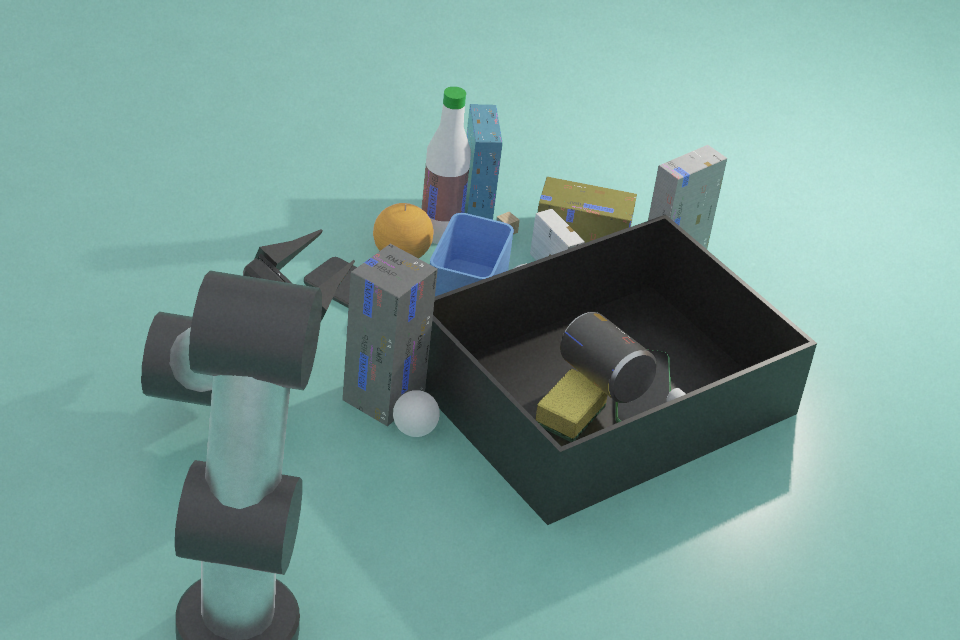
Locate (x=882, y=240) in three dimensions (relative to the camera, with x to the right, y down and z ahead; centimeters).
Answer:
(58.5, -11.6, 264.8)

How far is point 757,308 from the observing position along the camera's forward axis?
2.327m

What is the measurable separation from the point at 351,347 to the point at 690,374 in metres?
0.461

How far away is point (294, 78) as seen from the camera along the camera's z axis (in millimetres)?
2828

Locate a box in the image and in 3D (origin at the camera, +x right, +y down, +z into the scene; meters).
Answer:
[483,159], at (0.005, -0.218, 2.471)

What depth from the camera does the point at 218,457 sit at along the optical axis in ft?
5.892

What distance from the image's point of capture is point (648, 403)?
2.307 metres

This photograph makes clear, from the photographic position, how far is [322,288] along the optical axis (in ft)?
7.342

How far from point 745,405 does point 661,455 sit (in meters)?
0.132

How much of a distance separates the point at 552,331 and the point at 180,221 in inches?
21.41

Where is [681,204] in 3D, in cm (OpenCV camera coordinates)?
(27.1, -15.6, 245.3)

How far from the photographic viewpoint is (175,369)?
2077mm

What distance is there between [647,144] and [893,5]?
2.253ft

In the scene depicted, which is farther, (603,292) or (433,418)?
(603,292)

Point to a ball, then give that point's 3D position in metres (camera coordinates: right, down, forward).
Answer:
(416, 413), at (-0.077, 0.113, 2.197)

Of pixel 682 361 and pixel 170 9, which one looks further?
pixel 170 9

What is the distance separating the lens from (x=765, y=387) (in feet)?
7.379

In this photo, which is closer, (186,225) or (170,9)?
(186,225)

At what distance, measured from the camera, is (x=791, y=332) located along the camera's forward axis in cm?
228.5
